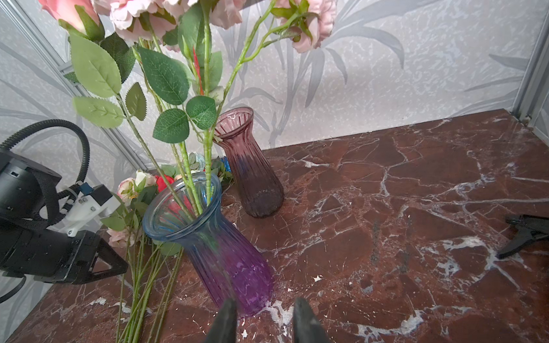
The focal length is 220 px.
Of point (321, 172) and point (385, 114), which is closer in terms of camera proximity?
point (321, 172)

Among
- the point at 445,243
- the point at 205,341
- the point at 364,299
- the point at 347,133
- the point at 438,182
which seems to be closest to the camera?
the point at 205,341

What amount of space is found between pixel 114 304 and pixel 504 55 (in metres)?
0.966

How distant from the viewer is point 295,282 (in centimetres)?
37.3

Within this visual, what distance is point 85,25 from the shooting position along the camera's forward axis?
0.247 m

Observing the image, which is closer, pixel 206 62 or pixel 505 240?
pixel 206 62

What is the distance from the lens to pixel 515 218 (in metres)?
0.345

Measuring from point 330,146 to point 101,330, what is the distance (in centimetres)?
65.4

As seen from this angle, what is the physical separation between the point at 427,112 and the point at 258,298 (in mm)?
586

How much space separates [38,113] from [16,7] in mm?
268

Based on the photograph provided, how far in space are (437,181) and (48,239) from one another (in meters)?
0.646

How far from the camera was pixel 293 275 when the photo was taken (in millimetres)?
383

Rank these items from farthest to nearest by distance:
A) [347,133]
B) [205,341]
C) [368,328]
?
[347,133], [368,328], [205,341]

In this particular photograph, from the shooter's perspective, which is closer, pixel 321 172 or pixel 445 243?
pixel 445 243

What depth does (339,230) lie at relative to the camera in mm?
424

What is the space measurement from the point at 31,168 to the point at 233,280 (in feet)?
0.926

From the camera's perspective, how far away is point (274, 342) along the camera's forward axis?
0.316m

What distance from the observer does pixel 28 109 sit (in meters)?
0.612

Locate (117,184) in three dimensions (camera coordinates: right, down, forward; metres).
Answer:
(-0.624, 0.047, 0.835)

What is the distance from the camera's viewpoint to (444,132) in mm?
534

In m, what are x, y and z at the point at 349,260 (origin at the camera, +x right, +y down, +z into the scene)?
(0.127, 0.143, 0.376)

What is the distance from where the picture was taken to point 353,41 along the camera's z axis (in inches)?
21.08

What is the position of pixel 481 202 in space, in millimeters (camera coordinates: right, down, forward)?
(346, 50, 388)
